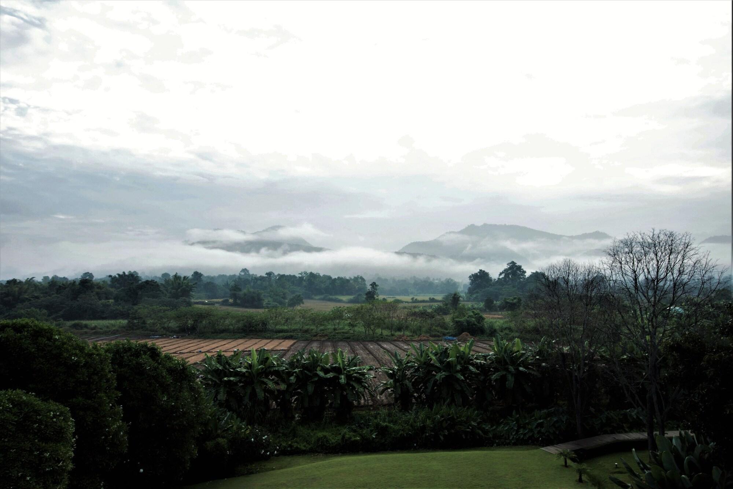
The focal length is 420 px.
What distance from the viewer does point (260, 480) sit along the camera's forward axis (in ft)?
21.9

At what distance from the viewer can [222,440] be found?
7.04m

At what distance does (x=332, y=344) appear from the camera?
1646 inches

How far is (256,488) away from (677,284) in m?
8.26

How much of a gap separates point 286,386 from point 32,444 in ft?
21.3

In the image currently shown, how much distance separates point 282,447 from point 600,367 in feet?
22.9

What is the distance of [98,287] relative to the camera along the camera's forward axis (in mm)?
62719

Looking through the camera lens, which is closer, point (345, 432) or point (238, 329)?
point (345, 432)

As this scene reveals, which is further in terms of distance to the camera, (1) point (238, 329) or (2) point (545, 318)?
(1) point (238, 329)

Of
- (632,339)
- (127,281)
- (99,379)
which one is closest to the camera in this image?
(99,379)

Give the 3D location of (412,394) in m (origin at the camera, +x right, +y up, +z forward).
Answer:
(1.20, -3.86, 10.88)

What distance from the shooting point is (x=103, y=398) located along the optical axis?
5.17 metres

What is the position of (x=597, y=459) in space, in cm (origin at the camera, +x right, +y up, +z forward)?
(421, -390, 768)

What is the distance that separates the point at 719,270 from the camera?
29.3 ft

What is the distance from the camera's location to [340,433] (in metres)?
9.15

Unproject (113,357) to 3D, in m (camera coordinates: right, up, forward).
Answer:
(-3.73, -1.66, 6.20)

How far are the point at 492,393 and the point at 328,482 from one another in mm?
5810

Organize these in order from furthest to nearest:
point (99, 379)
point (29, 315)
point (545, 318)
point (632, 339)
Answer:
point (29, 315), point (545, 318), point (632, 339), point (99, 379)

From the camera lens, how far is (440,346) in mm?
11344

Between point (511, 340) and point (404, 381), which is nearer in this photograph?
point (404, 381)

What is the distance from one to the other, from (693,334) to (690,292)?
3077 millimetres

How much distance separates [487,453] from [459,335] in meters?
37.0

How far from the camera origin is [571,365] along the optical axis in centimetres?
969
